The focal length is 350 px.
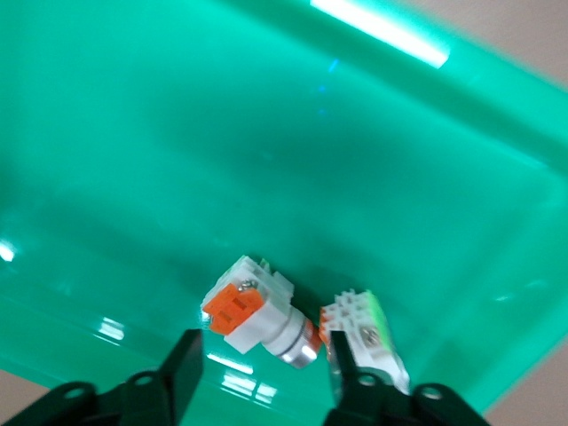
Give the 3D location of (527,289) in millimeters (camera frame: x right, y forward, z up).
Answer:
(126, 178, -38)

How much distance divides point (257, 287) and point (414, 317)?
0.098 meters

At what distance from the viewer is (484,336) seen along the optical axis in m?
0.193

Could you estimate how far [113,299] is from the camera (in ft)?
0.742

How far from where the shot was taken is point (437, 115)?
15.3 cm

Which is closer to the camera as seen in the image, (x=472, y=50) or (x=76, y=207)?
(x=472, y=50)

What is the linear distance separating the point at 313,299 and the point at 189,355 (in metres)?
0.088

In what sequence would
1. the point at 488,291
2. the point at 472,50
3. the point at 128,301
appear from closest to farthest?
the point at 472,50
the point at 488,291
the point at 128,301

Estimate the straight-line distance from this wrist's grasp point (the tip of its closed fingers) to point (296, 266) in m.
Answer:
0.050

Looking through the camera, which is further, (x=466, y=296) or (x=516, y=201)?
(x=466, y=296)

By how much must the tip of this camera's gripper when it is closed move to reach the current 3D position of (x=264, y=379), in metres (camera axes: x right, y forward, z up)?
(-0.005, 0.079, -0.053)

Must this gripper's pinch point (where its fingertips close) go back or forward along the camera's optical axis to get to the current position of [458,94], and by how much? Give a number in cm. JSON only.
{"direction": "back", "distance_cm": 2.4}

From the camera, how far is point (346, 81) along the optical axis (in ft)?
0.499

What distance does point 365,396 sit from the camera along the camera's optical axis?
0.104 metres

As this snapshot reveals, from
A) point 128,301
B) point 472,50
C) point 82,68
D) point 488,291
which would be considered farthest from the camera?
point 128,301

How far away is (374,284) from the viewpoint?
19.7 cm

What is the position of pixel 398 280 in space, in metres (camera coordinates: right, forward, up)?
(0.064, 0.195, -0.036)

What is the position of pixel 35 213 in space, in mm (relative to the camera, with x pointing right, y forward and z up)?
(-149, 202, 2)

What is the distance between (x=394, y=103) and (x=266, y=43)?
6.2cm

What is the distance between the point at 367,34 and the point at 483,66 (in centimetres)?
4.6

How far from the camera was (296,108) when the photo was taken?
16.0cm

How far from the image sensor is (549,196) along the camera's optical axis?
164 mm

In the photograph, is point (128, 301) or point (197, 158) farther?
point (128, 301)

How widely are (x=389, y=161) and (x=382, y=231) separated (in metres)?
0.038

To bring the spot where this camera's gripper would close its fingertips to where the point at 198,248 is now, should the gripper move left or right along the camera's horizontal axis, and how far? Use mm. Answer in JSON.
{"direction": "left", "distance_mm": 41}

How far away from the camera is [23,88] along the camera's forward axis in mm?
170

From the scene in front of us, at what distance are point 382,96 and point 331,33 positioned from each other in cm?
3.5
